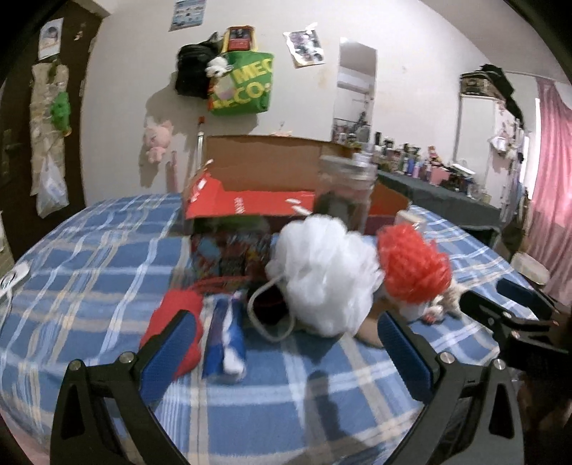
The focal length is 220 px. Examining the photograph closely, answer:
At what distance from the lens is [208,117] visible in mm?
1071

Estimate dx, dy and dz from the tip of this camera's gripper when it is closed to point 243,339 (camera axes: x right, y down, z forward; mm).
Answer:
(-30, 29, 11)

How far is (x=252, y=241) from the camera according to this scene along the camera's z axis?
17.9cm

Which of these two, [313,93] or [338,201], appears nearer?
[338,201]

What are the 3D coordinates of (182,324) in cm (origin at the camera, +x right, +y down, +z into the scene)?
(-4.8, 3.5, 8.9)

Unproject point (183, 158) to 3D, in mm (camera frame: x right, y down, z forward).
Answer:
(-624, -545, 1152)

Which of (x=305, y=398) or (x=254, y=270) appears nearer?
(x=305, y=398)

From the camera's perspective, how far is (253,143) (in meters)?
0.464

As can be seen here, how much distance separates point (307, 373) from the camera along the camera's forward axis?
133 millimetres

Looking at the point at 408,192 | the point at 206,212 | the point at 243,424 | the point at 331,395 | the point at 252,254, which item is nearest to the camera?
the point at 243,424

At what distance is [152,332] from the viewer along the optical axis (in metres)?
0.115

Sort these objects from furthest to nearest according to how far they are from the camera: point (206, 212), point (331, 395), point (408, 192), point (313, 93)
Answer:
point (313, 93)
point (408, 192)
point (206, 212)
point (331, 395)

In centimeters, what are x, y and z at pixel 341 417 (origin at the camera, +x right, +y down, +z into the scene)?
(3.4, 10.4, 10.2)

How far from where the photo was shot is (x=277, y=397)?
0.115m

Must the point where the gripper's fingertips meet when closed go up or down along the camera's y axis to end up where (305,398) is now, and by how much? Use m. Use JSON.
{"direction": "down", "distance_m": 0.060}

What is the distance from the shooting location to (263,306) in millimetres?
160

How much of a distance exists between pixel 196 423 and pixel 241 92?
1.203 metres

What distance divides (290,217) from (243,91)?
38.74 inches

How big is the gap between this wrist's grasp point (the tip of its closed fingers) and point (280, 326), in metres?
0.048

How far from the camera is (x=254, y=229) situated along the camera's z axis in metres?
0.177

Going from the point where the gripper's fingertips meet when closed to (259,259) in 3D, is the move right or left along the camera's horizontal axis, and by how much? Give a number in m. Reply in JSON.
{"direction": "left", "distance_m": 0.023}

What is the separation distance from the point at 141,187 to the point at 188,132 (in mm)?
470

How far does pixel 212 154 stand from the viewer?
1.486 ft

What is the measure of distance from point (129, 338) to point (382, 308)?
21.8 centimetres

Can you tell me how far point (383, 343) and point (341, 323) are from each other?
36 millimetres

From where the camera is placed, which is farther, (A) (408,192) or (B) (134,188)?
(B) (134,188)

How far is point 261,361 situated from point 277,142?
1.545 feet
